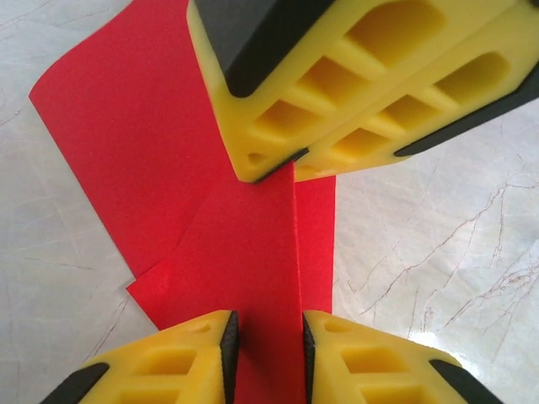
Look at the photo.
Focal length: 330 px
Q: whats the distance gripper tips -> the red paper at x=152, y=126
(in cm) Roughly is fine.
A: 9 cm
